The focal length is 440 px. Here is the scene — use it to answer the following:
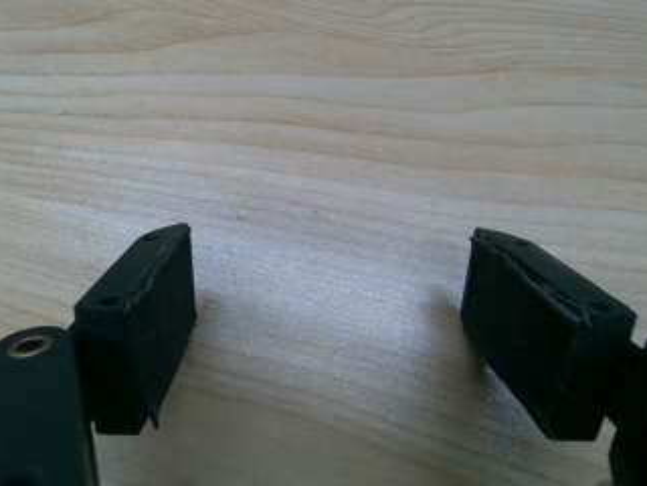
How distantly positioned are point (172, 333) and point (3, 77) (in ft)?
0.396

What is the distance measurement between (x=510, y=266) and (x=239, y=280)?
0.061m

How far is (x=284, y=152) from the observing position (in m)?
0.128

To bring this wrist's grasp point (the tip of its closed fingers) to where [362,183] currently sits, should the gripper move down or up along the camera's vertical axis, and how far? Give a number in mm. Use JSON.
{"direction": "up", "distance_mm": 23}

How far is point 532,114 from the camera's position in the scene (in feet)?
0.466

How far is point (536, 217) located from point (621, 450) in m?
0.068

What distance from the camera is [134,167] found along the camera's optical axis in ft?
0.402

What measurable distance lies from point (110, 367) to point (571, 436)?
7.2cm

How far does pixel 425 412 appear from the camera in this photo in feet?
0.316

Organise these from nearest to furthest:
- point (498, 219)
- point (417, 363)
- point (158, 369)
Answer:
point (158, 369) < point (417, 363) < point (498, 219)

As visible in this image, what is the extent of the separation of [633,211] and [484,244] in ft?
0.219

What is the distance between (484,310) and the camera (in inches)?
3.41

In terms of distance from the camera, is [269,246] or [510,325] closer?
[510,325]

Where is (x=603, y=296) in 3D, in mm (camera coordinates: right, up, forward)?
(42, -8, 70)

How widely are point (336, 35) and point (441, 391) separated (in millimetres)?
122

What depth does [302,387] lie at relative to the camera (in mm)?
97

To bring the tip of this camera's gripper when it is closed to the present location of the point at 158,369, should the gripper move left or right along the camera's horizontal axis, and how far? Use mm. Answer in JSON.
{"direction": "left", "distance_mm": 28}

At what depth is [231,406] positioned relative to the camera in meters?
0.094

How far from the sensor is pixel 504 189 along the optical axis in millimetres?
127

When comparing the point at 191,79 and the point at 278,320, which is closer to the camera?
the point at 278,320

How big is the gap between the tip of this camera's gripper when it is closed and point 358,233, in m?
0.013

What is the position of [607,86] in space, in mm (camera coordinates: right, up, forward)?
(93, 52, 150)

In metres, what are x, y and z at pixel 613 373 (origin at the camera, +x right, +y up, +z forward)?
(0.043, -0.019, 0.068)

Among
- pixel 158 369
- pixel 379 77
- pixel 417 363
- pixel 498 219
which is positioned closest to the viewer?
pixel 158 369

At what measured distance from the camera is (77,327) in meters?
0.061

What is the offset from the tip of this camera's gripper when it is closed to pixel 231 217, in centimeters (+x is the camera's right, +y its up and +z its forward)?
(-2.6, 1.3, 0.4)

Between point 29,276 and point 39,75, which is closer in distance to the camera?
point 29,276
